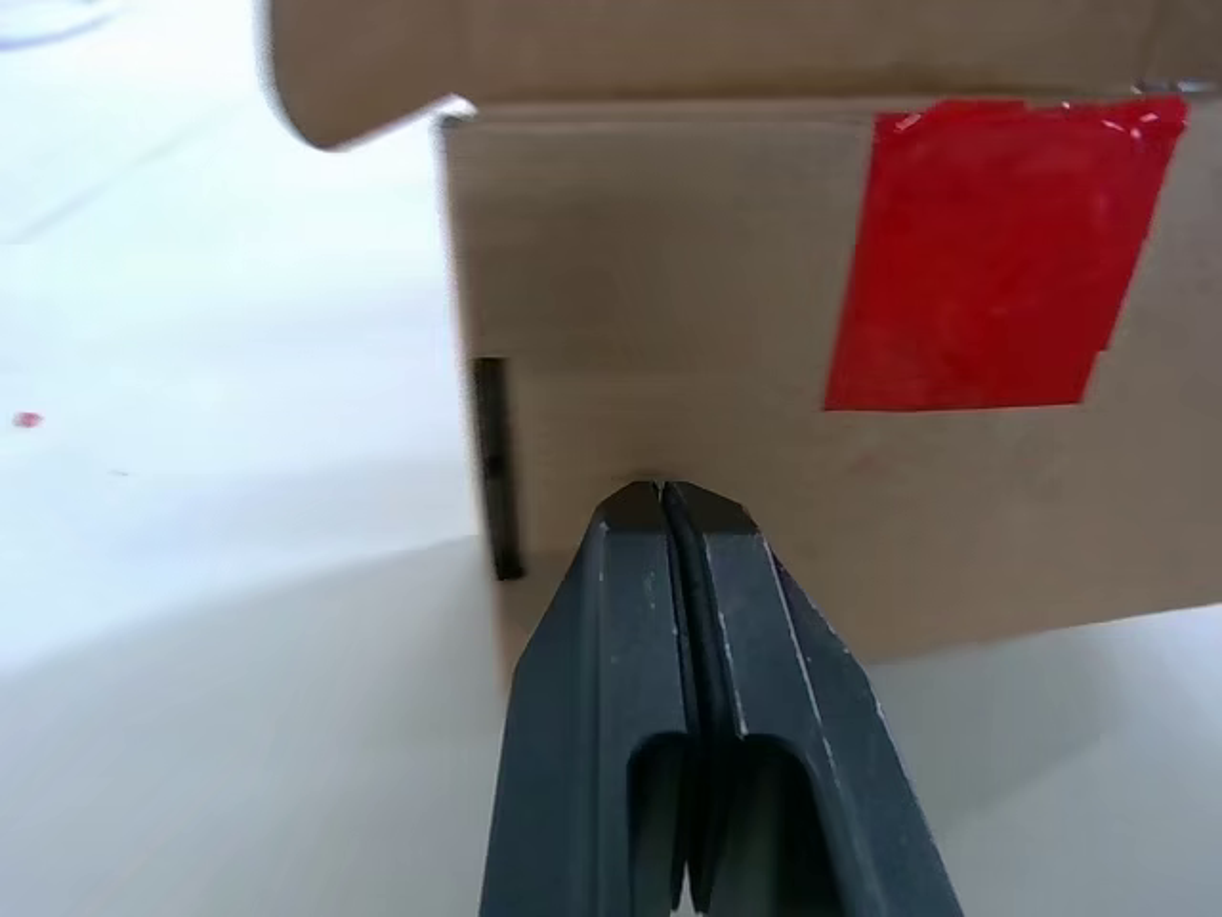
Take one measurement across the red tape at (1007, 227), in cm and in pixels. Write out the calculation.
Actual size ≈ 3.7 cm
Edges: (1007, 102), (1007, 407)
Apparent size = 407 − 102 = 305 px
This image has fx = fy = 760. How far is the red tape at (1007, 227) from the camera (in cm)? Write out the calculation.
Distance = focal length × actual size ÷ apparent size = 760 × 3.7 ÷ 305 = 9.2 cm
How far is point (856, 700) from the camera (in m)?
0.062
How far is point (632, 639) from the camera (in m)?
0.064
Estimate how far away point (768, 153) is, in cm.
8.0
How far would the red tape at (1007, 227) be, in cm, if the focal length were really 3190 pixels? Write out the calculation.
Distance = focal length × actual size ÷ apparent size = 3190 × 3.7 ÷ 305 = 38.7 cm
